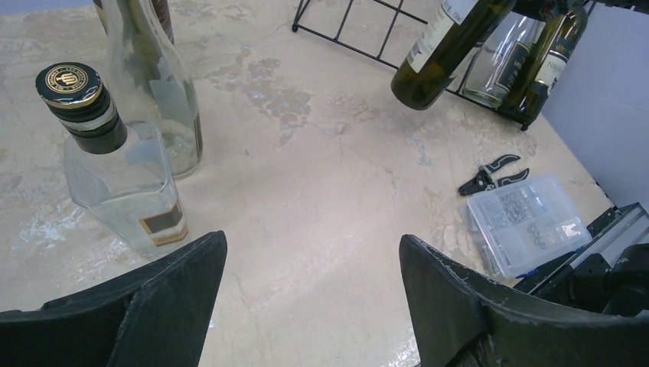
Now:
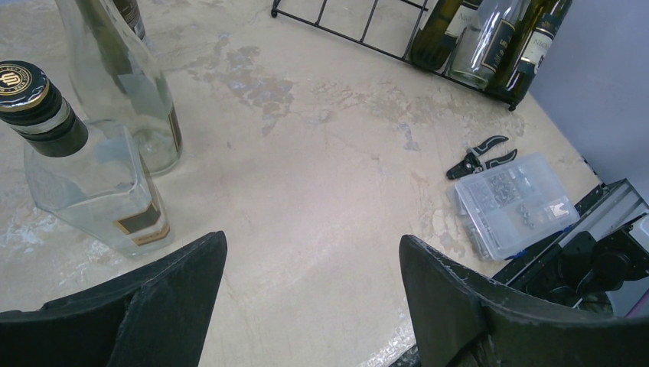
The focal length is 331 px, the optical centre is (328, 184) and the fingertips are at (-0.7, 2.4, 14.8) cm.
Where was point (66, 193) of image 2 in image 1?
[98, 190]
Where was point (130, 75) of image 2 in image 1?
[160, 81]
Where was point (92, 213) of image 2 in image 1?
[120, 211]
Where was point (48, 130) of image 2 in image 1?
[95, 127]
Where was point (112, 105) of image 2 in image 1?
[140, 109]
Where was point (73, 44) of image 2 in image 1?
[112, 50]
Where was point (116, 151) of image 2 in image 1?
[148, 151]
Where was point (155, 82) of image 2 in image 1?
[185, 89]
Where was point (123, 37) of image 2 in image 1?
[160, 46]
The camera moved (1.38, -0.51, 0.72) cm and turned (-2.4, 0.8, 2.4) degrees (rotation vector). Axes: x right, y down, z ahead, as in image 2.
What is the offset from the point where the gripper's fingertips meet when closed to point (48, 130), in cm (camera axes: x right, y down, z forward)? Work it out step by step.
Match in image 1: (95, 127)
Lens distortion: small
With the camera's turn undone = (95, 127) rotated by (2.4, -0.8, -2.4) degrees = (84, 122)
Disparity in x = 84 − 48 = 36 px
Pixels from centre = 84 − 328 = -244 px
Depth = (focal length × move right − pixels from centre × move ahead) / disparity = (331 × 1.38 − (-244) × 0.72) / 36 = (456.78 − (-175.68)) / 36 = 632.46 / 36 = 17.6 cm
Right of the camera ≈ -15.1 cm
Down from the camera ≈ -3.0 cm
From the fingertips = (right, down, depth) − fingertips = (-15.1, -3.0, 17.6) − (-0.7, 2.4, 14.8) = (-14.4, -5.4, 2.8) cm
Between the fingers? no
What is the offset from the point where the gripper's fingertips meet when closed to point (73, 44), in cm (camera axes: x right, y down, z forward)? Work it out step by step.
Match in image 1: (112, 50)
Lens distortion: small
With the camera's turn undone = (112, 50) rotated by (2.4, -0.8, -2.4) degrees = (96, 42)
Disparity in x = 96 − 73 = 23 px
Pixels from centre = 96 − 328 = -232 px
Depth = (focal length × move right − pixels from centre × move ahead) / disparity = (331 × 1.38 − (-232) × 0.72) / 23 = (456.78 − (-167.04)) / 23 = 623.82 / 23 = 27.1 cm
Right of the camera ≈ -21.2 cm
Down from the camera ≈ -11.6 cm
From the fingertips = (right, down, depth) − fingertips = (-21.2, -11.6, 27.1) − (-0.7, 2.4, 14.8) = (-20.5, -14.0, 12.3) cm
Between the fingers? no
